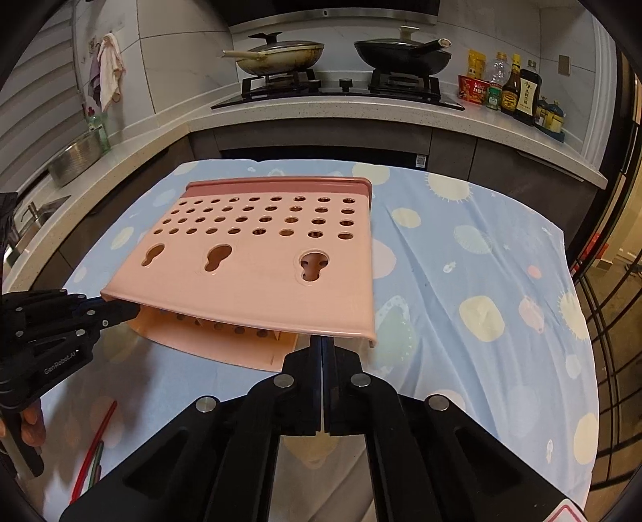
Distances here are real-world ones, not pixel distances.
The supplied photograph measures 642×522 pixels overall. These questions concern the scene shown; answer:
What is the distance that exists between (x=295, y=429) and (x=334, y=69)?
3.965 feet

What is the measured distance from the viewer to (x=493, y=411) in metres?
0.12

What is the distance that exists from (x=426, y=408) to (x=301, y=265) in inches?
3.99

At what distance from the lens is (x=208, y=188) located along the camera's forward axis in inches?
8.45

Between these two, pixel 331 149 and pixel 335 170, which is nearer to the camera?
pixel 335 170

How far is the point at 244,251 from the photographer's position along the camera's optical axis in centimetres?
14.9

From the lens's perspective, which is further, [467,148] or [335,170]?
[467,148]

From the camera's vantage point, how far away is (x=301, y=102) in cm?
50.1

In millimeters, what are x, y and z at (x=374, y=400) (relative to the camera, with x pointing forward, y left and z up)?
(68, -16, -40)

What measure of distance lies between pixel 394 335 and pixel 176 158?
0.73 metres

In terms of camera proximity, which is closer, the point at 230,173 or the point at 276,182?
the point at 276,182

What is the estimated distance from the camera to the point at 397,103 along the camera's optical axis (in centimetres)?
47.8

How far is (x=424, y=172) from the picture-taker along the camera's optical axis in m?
0.31

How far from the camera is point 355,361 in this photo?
9.1 centimetres

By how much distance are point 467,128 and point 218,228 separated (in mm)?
580

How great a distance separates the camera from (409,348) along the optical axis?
16.6cm

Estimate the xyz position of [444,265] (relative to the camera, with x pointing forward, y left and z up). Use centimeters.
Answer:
(21.5, -11.5, 0.4)
